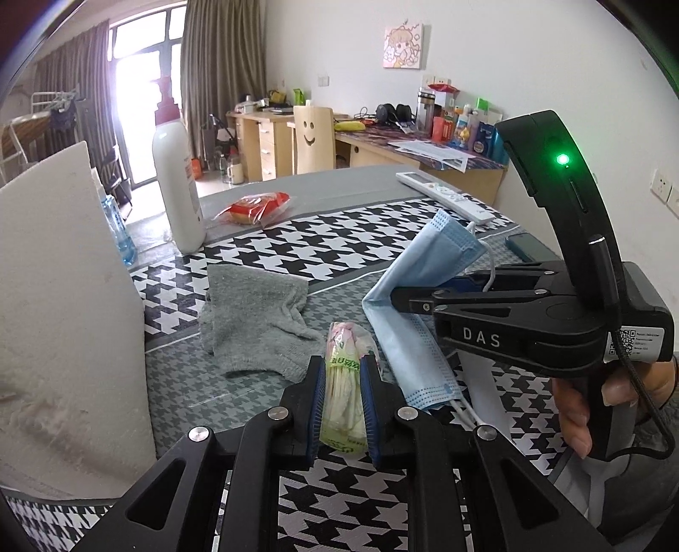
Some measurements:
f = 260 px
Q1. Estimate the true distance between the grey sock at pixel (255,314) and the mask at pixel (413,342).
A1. 4.4 inches

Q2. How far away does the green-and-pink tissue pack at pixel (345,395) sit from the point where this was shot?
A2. 4.5 inches

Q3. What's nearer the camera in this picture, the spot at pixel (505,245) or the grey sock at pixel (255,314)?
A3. the grey sock at pixel (255,314)

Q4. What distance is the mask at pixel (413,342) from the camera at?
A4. 6.6 inches

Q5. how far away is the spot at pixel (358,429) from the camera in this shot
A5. 4.2 inches

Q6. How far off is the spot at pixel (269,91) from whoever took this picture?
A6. 85.2 inches

